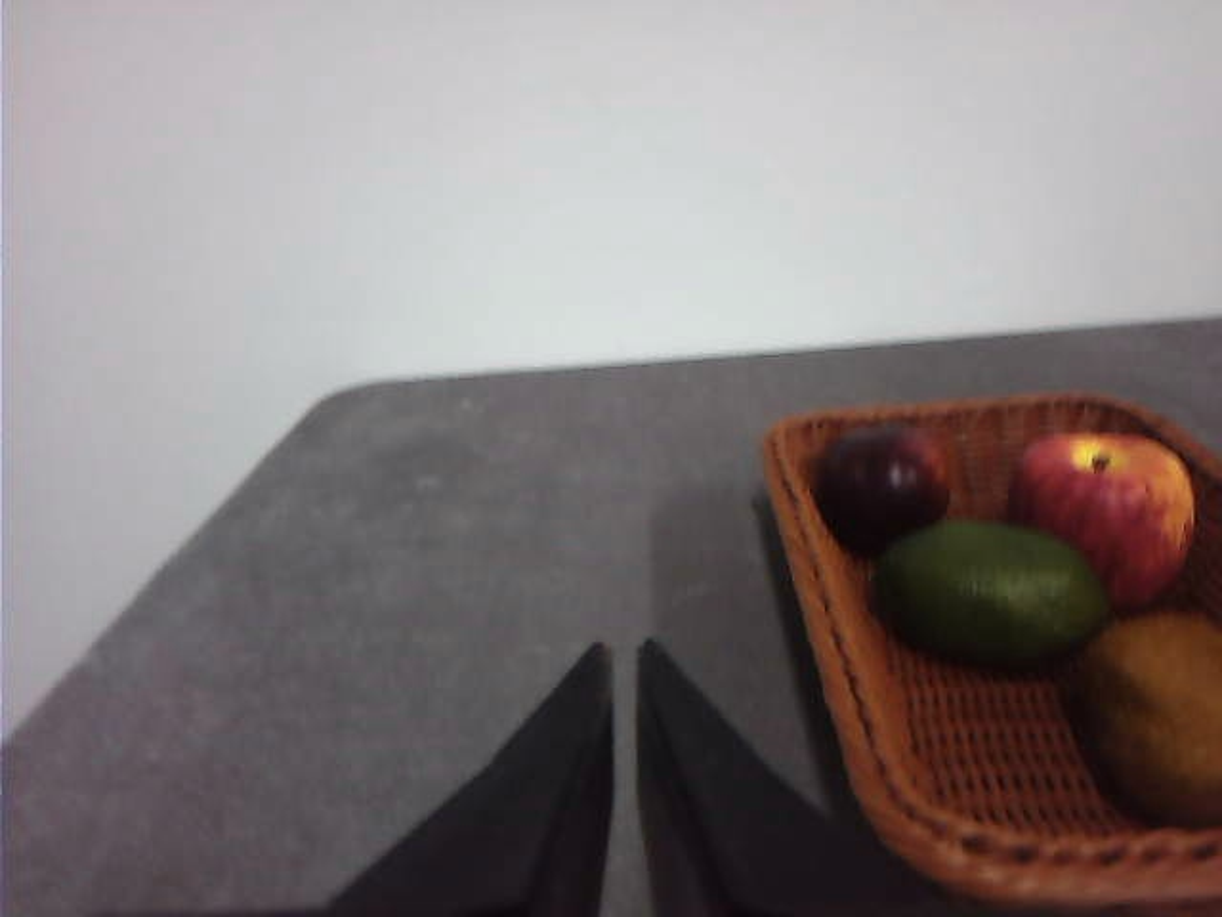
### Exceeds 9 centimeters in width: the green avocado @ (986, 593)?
no

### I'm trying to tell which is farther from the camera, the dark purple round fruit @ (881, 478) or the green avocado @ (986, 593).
the dark purple round fruit

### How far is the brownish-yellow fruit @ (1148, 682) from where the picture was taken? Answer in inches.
approximately 10.4 inches

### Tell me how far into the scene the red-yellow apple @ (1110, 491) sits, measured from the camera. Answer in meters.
approximately 0.342 meters

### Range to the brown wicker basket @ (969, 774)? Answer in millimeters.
approximately 295 millimeters

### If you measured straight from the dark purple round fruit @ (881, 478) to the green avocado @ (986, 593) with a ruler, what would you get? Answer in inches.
approximately 3.6 inches

